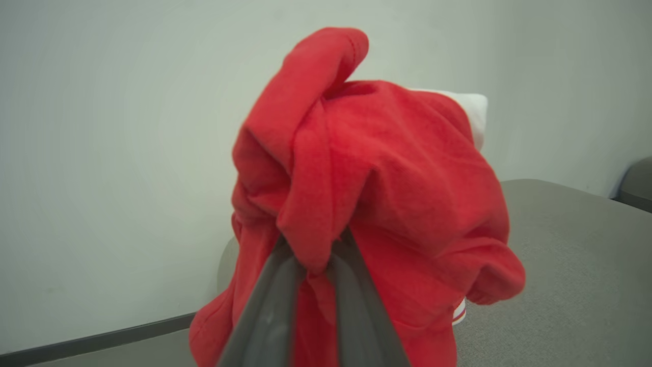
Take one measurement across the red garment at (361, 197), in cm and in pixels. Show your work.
Physical size ≈ 10.5 cm
Endpoints: (233, 197), (503, 197)
Apparent size = 503 − 233 = 270 px
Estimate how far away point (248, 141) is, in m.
0.08
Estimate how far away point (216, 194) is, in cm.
58.8
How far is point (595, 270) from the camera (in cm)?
41.0
